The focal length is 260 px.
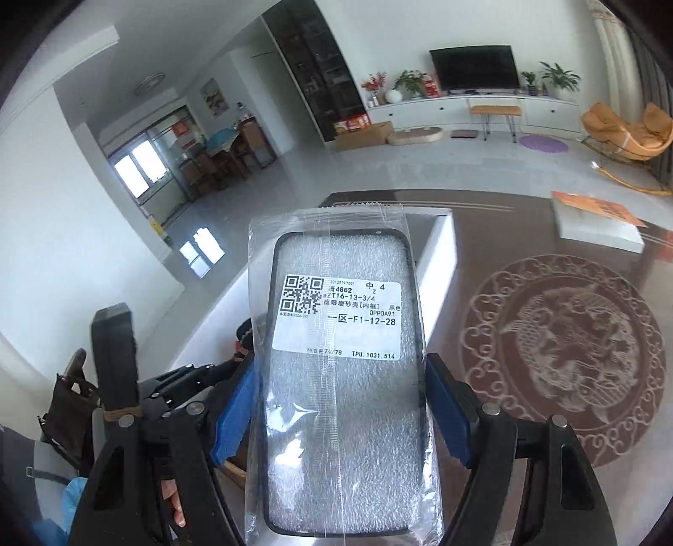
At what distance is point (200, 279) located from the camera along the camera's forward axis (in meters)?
2.10

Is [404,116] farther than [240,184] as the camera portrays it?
No

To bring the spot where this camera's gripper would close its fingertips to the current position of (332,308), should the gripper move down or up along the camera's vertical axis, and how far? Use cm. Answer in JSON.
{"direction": "up", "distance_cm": 2.6}

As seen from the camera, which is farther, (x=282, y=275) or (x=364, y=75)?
(x=364, y=75)

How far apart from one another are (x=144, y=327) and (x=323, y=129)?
3.21 meters

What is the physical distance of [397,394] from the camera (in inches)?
4.45

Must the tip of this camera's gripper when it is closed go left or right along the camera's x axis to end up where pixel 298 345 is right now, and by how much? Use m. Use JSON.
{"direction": "left", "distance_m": 0.022}

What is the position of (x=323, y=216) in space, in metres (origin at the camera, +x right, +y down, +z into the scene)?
(-0.010, -0.044, 0.153)

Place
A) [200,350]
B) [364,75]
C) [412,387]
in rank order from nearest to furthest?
[412,387]
[200,350]
[364,75]

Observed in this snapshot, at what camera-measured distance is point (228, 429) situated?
73 millimetres

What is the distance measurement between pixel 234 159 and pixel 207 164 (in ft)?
2.02

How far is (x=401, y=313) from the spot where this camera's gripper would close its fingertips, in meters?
0.04

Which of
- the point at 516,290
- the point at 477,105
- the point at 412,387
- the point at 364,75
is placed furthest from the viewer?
the point at 364,75

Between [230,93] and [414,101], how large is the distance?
326.6 cm

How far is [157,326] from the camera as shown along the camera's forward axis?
67.43 inches

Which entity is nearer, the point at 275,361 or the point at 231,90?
the point at 275,361

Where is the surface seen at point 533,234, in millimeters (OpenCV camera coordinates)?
(373, -105, 390)

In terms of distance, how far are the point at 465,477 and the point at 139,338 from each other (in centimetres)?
220.3

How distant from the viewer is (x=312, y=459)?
102 millimetres

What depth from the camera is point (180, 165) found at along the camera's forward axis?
4.01m

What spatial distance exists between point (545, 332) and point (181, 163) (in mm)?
5721

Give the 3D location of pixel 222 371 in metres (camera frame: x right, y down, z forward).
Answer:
(-0.122, 0.085, 0.239)

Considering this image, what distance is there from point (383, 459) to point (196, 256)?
288.8 centimetres

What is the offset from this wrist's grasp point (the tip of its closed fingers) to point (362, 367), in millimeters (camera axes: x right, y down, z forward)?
(9, 1, -10)

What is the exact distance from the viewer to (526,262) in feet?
1.19

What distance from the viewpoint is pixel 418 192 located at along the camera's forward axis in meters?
0.62

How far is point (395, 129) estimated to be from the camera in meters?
2.59
